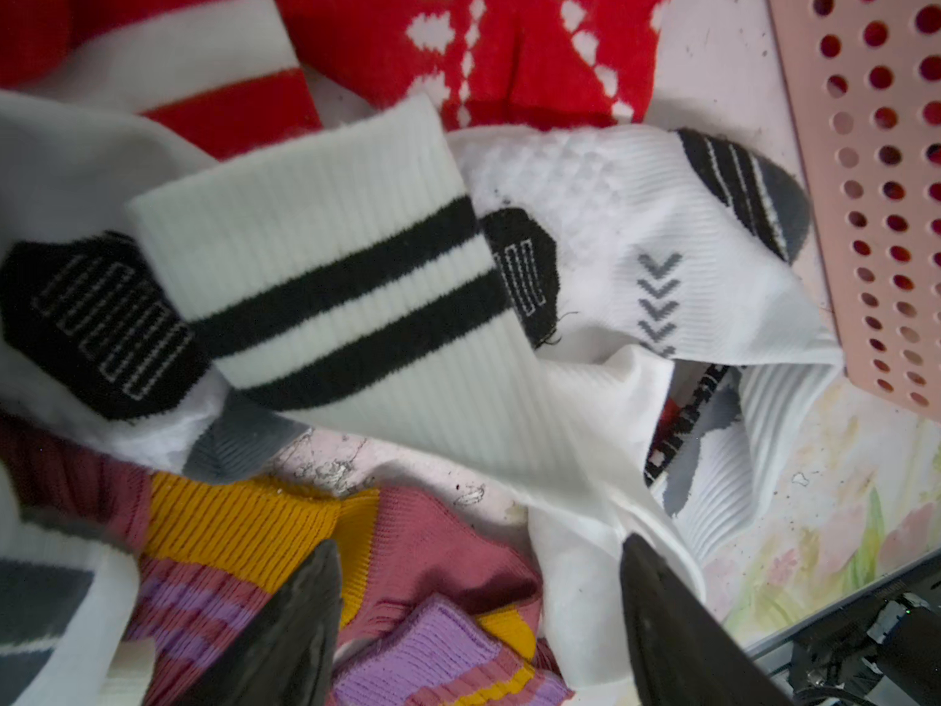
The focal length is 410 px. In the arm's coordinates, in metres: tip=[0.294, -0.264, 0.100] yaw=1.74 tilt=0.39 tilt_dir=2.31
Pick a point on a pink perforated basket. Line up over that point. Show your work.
Pink perforated basket: pixel (921, 56)
Where the gripper would land: (432, 446)
Offset right in the picture ≈ 0.166 m
Offset up in the picture ≈ 0.120 m
Picture right, in the arm's axes = (cos(yaw), sin(yaw)) = (cos(1.74), sin(1.74)) = (-0.168, 0.986)
Picture up, in the arm's axes = (-sin(yaw), cos(yaw)) = (-0.986, -0.168)
Move = offset right × picture right + offset up × picture up = 0.166 × (-0.168, 0.986) + 0.120 × (-0.986, -0.168) = (-0.146, 0.144) m
New position = tip + move = (0.294, -0.264) + (-0.146, 0.144) = (0.148, -0.120) m
Length of the move = √((-0.146)² + 0.144²) = 0.205 m
Lined up to begin with (within 0.02 m)? 0.205 ≥ 0.02, so no
